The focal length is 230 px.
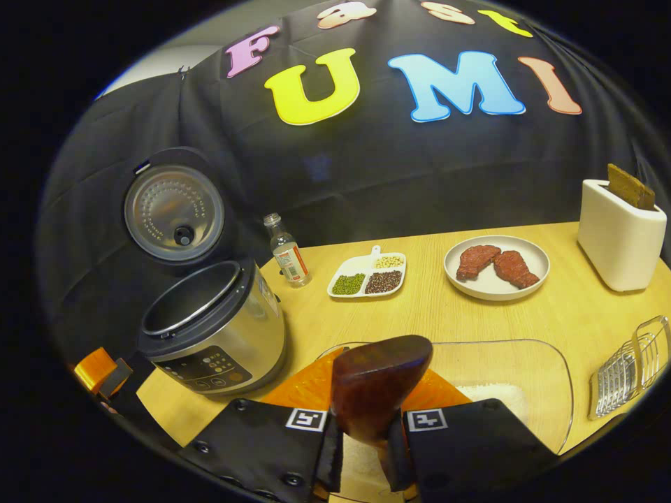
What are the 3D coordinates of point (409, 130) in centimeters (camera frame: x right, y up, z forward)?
(19.3, 38.7, 51.9)

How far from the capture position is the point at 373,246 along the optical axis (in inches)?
25.35

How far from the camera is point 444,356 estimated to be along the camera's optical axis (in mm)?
229

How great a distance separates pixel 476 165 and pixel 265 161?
0.666m

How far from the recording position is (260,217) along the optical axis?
0.799 meters

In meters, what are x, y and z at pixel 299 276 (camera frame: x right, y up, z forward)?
(-0.091, -0.069, 0.552)

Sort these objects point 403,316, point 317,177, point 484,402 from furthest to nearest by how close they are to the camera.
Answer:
1. point 317,177
2. point 403,316
3. point 484,402

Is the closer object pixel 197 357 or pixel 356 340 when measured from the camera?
pixel 197 357

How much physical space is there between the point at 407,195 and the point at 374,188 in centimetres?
10.3

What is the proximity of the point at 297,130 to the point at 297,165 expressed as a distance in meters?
0.132

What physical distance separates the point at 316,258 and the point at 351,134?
0.438 metres

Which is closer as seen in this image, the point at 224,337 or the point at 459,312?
the point at 224,337

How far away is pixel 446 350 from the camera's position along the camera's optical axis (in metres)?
0.237

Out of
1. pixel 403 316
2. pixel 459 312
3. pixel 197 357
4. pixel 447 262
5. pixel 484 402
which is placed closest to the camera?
pixel 484 402

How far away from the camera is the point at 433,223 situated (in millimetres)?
629

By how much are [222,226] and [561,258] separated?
0.666 metres

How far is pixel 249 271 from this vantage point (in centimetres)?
32.1

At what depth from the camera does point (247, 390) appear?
24.0 centimetres

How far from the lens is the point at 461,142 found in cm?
48.3

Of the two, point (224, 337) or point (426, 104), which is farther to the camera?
point (426, 104)

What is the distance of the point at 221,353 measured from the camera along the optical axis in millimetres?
211

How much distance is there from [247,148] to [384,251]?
0.615 m

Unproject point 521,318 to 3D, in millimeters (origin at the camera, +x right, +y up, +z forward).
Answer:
(262, -110, 225)
